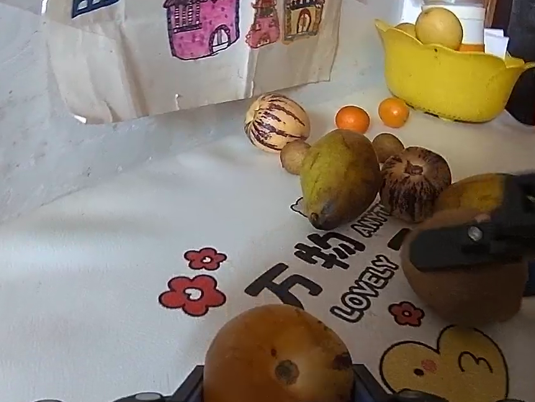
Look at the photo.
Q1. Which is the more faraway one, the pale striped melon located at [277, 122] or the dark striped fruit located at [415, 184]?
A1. Looks like the pale striped melon.

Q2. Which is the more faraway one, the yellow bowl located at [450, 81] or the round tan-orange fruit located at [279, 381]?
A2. Looks like the yellow bowl.

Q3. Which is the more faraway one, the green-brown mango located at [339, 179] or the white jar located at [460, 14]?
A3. Looks like the white jar.

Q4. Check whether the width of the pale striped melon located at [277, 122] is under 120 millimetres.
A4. Yep.

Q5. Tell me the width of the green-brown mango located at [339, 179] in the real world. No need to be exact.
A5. I'd put it at 0.05 metres.

